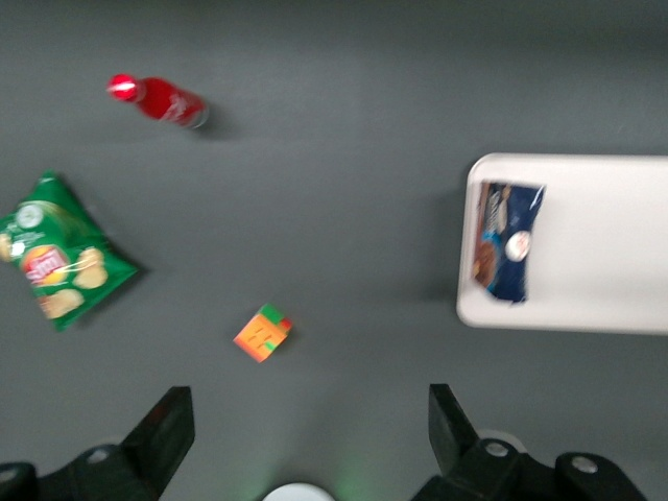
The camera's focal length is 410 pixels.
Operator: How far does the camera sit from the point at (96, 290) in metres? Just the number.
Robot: 0.507
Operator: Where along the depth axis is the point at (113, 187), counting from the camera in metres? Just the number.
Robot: 0.504
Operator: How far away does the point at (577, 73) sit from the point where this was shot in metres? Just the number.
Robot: 0.444
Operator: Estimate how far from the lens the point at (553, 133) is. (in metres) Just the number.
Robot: 0.460
